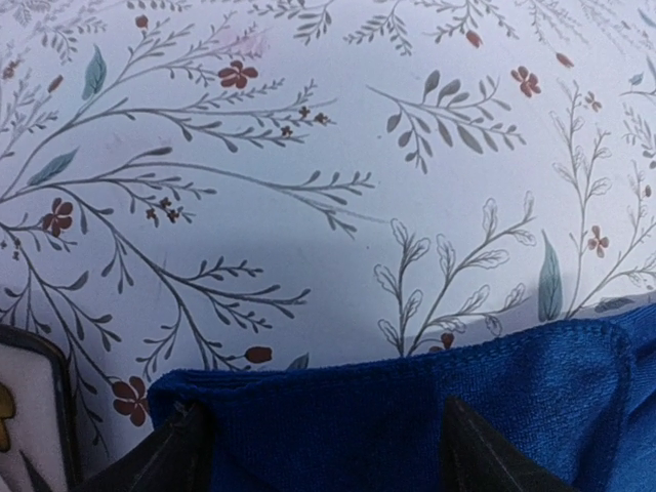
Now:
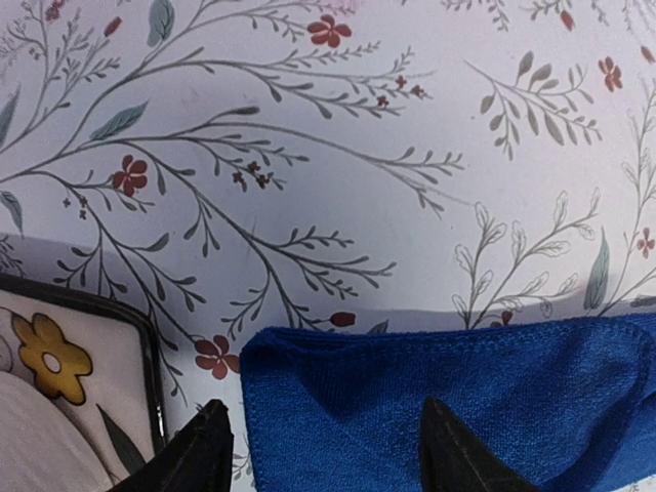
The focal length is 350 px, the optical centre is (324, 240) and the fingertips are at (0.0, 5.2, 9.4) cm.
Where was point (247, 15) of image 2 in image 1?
[166, 67]
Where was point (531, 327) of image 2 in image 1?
[475, 346]
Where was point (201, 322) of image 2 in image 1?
[117, 362]
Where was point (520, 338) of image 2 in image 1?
[465, 359]
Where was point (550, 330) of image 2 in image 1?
[499, 345]
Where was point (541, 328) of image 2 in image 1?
[488, 344]
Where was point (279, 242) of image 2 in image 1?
[188, 275]
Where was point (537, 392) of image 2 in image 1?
[499, 419]
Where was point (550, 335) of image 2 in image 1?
[501, 351]
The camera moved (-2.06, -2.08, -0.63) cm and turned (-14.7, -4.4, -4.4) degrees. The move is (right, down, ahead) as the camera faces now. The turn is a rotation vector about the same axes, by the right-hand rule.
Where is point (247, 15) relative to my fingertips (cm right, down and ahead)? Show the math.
Same point in image 1: (166, 67)
Lens distortion: large, but it mostly cancels out here
Corrected for the turn = (166, 67) rotated by (14.7, 4.4, 4.4) degrees = (191, -69)
Parallax in y = -69 - 15 = -84 px
Pixels from centre = -69 - 240 = -309 px
Depth = (focal length · move down - pixels from centre · move ahead) / parallax = (350 · (-2.08) - (-309) · (-0.63)) / (-84) = (-728 - 194.67) / (-84) = -922.67 / (-84) = 11.0 cm
Right of the camera ≈ -2.9 cm
Down from the camera ≈ -8.4 cm
From the fingertips = (right, down, depth) - fingertips = (-2.9, -8.4, 11.0) - (0.0, 5.2, 9.4) = (-2.9, -13.6, 1.6) cm
Would closing now pinch that exact spot? no
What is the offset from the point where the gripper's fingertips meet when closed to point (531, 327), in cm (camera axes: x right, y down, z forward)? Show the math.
Same point in image 1: (475, 346)
Lens distortion: large, but it mostly cancels out here
Corrected for the turn = (475, 346) rotated by (14.7, 4.4, 4.4) degrees = (495, 267)
Parallax in y = 267 - 327 = -60 px
Pixels from centre = 267 - 240 = 27 px
Depth = (focal length · move down - pixels from centre · move ahead) / parallax = (350 · (-2.08) - 27 · (-0.63)) / (-60) = (-728 - (-17.01)) / (-60) = -710.99 / (-60) = 11.8 cm
Right of the camera ≈ 8.1 cm
Down from the camera ≈ 3.4 cm
From the fingertips = (right, down, depth) - fingertips = (8.1, 3.4, 11.8) - (0.0, 5.2, 9.4) = (8.1, -1.8, 2.4) cm
Would closing now pinch that exact spot? no
